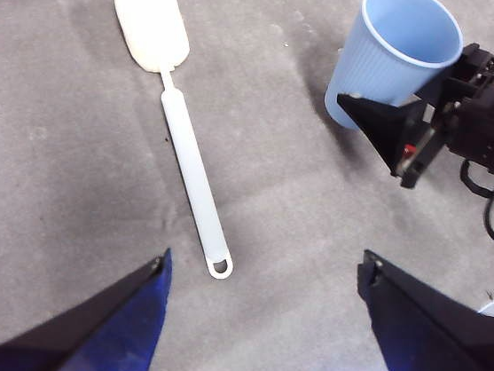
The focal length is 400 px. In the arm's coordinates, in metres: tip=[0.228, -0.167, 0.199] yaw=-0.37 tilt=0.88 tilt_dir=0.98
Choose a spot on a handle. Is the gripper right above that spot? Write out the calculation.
Handle: at (201, 201)
Where the gripper would land: (201, 339)
Offset right in the image ≈ -0.010 m
Offset up in the image ≈ 0.101 m
Image right, in the arm's axes = (cos(yaw), sin(yaw)) = (cos(-0.37), sin(-0.37)) = (0.932, -0.362)
Image up, in the arm's axes = (-sin(yaw), cos(yaw)) = (0.362, 0.932)
Move = offset right × image right + offset up × image up = -0.010 × (0.932, -0.362) + 0.101 × (0.362, 0.932) = (0.027, 0.098) m
New position = tip + move = (0.228, -0.167) + (0.027, 0.098) = (0.255, -0.069) m
Distance to move = √(0.027² + 0.098²) = 0.102 m
Lined up (within 0.02 m)? 0.102 ≥ 0.02, so no
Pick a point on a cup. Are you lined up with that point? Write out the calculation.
Cup: at (404, 38)
Where the gripper would land: (201, 339)
Offset right in the image ≈ 0.149 m
Offset up in the image ≈ 0.241 m
Image right, in the arm's axes = (cos(yaw), sin(yaw)) = (cos(-0.37), sin(-0.37)) = (0.932, -0.362)
Image up, in the arm's axes = (-sin(yaw), cos(yaw)) = (0.362, 0.932)
Move = offset right × image right + offset up × image up = 0.149 × (0.932, -0.362) + 0.241 × (0.362, 0.932) = (0.226, 0.171) m
New position = tip + move = (0.228, -0.167) + (0.226, 0.171) = (0.454, 0.004) m
Distance to move = √(0.226² + 0.171²) = 0.283 m
Lined up (within 0.02 m)? 0.283 ≥ 0.02, so no
